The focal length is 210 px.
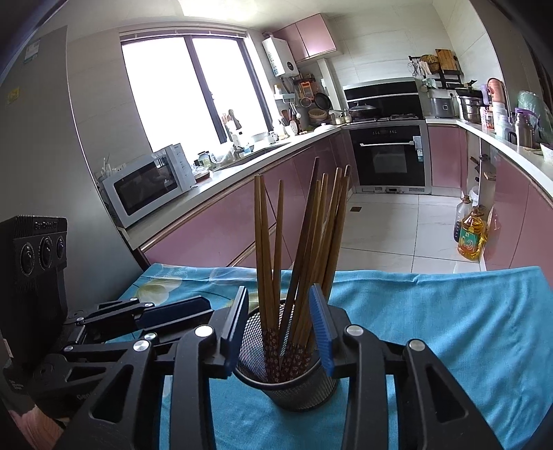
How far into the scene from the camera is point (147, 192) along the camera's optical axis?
0.811 m

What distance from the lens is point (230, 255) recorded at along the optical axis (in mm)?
995

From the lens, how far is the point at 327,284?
0.509 feet

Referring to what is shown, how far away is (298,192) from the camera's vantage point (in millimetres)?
1413

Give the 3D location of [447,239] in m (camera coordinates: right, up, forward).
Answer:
(1.260, 0.003, 1.208)

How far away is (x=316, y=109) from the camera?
89.40 inches

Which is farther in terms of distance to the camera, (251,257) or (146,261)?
(251,257)

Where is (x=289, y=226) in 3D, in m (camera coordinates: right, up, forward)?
(0.074, 0.084, 1.353)

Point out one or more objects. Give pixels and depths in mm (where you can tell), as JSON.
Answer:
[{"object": "microwave", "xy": [149, 183], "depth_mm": 803}, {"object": "black mesh holder", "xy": [294, 391]}, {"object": "blue tablecloth", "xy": [431, 311], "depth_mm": 207}]

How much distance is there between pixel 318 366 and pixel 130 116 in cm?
150.9

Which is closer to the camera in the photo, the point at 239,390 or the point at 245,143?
the point at 239,390

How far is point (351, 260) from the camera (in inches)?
55.73

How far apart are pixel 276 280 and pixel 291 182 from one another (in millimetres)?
1222

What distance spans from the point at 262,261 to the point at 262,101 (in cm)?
238.8

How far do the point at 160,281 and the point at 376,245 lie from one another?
4.691 feet

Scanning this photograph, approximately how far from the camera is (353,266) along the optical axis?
1.367m

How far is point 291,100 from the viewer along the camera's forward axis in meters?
2.033

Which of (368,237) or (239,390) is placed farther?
(368,237)
